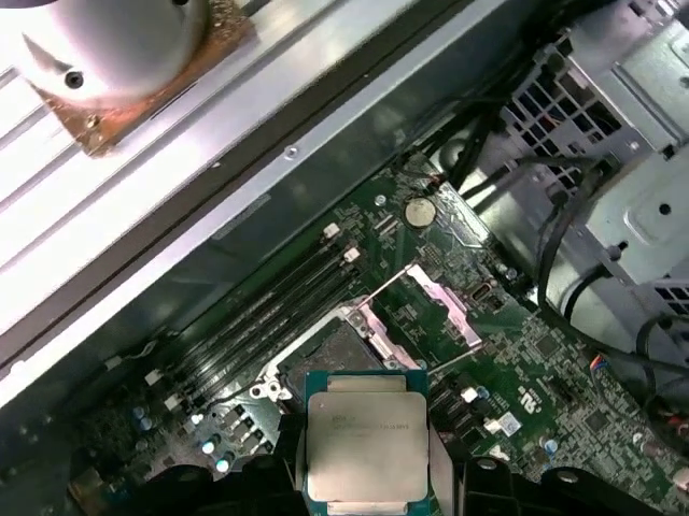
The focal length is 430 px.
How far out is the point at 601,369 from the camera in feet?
0.926

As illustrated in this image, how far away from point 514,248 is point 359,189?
11.8 cm

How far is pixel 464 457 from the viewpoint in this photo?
11.5cm

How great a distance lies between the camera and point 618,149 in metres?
0.231

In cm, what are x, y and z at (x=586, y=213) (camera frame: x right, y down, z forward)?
(12.2, -2.5, 21.2)

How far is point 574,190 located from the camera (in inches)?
11.54

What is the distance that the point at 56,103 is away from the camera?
312mm

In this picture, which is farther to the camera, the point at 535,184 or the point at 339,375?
the point at 535,184

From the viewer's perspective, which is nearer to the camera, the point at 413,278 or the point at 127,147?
the point at 413,278

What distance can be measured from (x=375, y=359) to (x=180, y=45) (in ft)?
0.841

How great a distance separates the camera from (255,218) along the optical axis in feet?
0.656

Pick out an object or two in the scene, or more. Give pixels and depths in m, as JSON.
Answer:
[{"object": "cpu cover", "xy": [437, 301], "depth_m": 0.286}]

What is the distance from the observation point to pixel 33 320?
0.453ft

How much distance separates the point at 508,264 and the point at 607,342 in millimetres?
91

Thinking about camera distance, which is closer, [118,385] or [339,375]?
[339,375]

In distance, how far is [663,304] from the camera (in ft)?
0.964

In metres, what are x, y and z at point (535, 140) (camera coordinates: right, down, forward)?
(0.131, -0.083, 0.288)

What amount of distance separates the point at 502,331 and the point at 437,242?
0.073 metres
